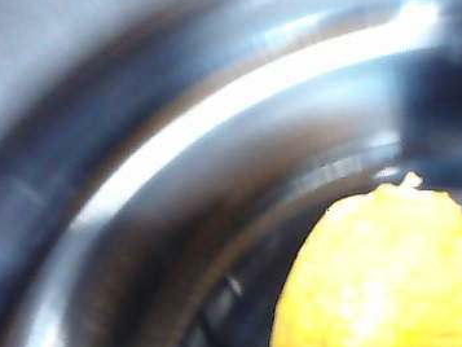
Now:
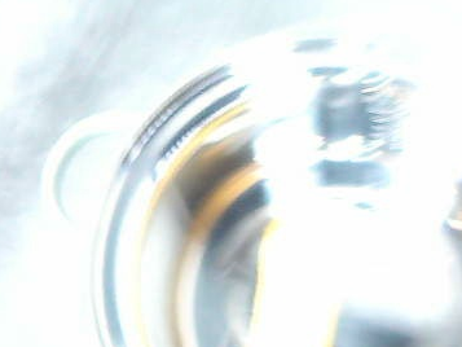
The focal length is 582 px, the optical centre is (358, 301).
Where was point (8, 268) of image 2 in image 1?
out of view
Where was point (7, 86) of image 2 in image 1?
out of view
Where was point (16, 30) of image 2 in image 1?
out of view
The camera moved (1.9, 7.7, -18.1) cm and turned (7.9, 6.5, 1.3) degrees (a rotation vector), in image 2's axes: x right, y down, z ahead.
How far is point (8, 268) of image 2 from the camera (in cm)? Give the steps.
Match in image 1: out of view, so can't triangulate
Depth ≈ 39.3 cm
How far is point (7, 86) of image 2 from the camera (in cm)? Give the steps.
Match in image 1: out of view, so can't triangulate
Depth ≈ 41.4 cm
